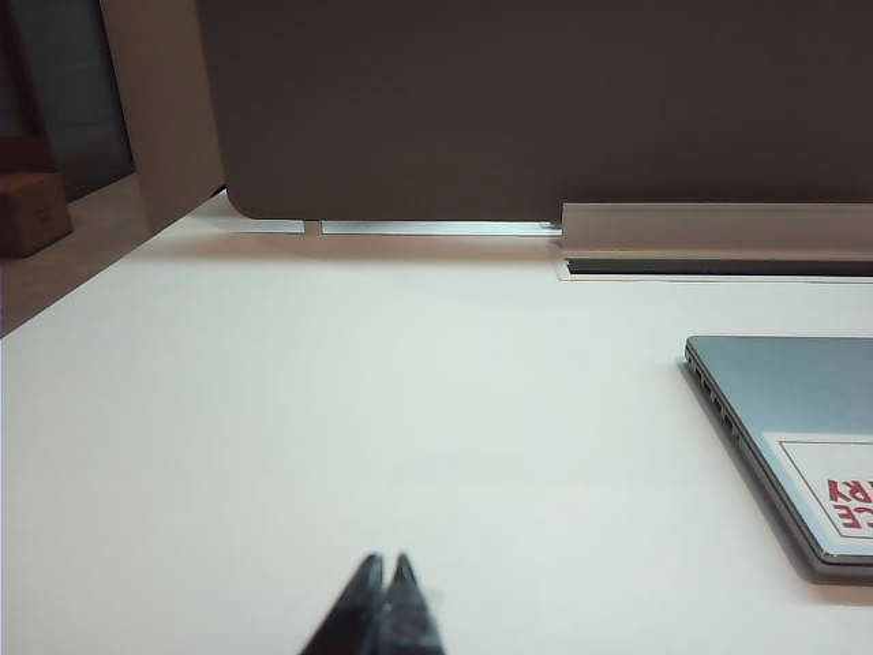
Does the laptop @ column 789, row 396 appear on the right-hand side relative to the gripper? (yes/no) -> Yes.
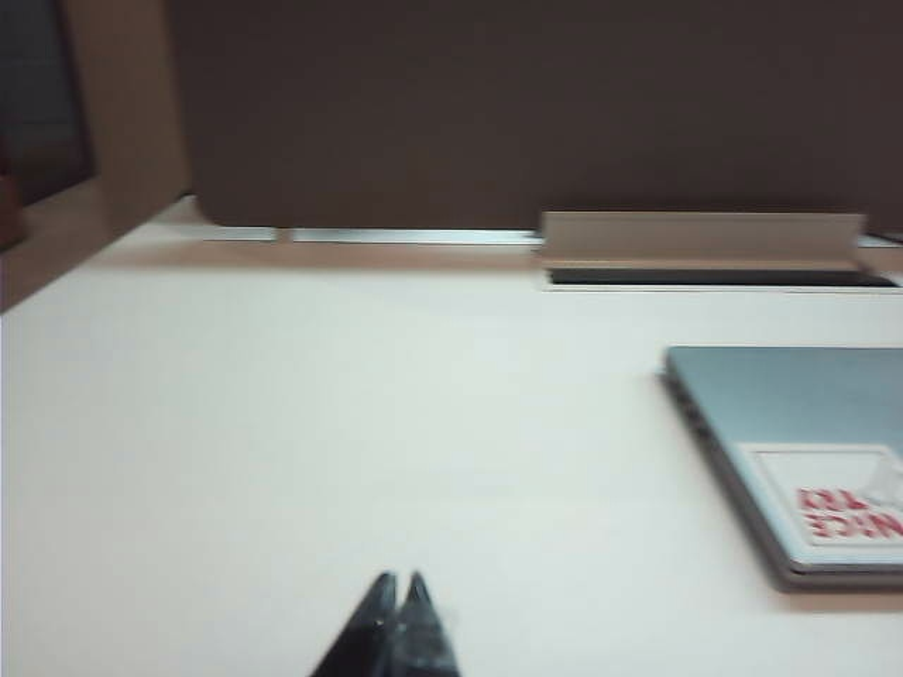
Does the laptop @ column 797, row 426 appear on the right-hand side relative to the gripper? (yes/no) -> Yes.
